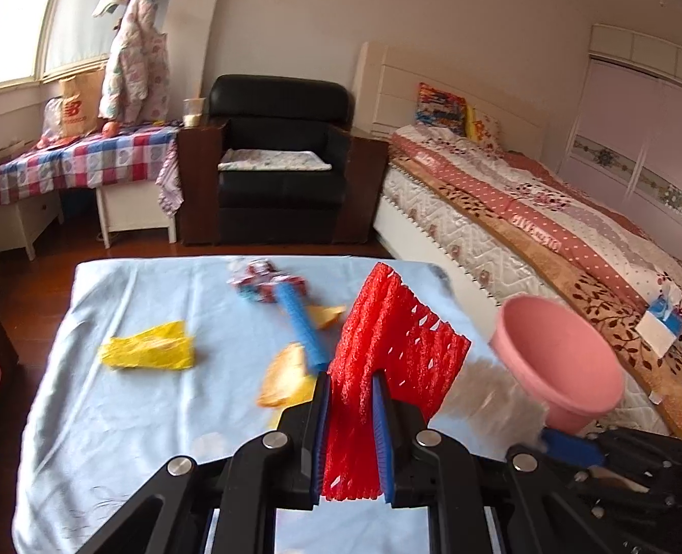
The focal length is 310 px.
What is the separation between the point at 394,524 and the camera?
0.573 feet

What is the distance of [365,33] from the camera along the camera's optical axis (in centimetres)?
153.8

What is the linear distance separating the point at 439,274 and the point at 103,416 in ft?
1.54

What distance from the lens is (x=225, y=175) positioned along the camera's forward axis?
117.4cm

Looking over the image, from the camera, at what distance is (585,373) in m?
0.37

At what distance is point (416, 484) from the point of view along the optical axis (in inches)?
2.42

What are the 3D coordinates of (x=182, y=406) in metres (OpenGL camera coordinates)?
(-0.140, -0.110, -0.232)

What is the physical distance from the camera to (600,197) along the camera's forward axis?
2.15 m

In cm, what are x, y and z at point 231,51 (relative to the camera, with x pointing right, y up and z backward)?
(-64.8, 134.1, -141.4)

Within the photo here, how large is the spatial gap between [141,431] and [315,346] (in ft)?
0.57

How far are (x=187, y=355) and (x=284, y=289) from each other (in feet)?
0.37

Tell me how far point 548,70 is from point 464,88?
110.6 cm

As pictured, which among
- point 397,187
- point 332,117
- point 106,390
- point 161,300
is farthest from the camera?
point 332,117

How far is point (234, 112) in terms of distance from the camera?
4.833 feet

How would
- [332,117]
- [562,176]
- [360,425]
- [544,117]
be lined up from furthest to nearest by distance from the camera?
[562,176]
[544,117]
[332,117]
[360,425]

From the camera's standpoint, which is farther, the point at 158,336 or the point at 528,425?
the point at 158,336

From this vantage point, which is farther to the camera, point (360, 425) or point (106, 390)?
point (106, 390)

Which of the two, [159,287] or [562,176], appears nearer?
[159,287]

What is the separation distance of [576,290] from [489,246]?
31.8cm

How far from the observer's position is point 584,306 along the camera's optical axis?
0.55m

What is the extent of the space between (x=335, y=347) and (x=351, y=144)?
115.3 cm

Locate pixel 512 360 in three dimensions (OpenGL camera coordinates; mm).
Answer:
(195, -92, -310)

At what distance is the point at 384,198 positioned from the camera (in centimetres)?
145.5
